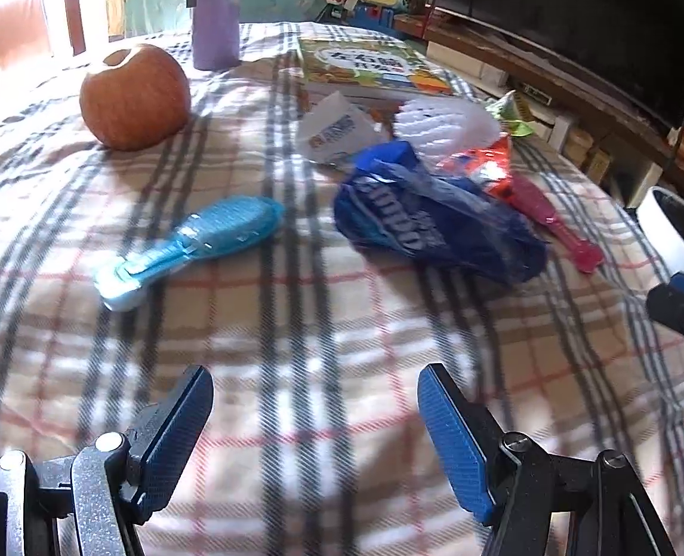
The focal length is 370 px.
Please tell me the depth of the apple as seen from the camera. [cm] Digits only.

21.5

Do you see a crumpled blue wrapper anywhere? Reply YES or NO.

YES

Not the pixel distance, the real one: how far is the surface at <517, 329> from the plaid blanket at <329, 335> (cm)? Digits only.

9.6

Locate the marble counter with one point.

Not visible

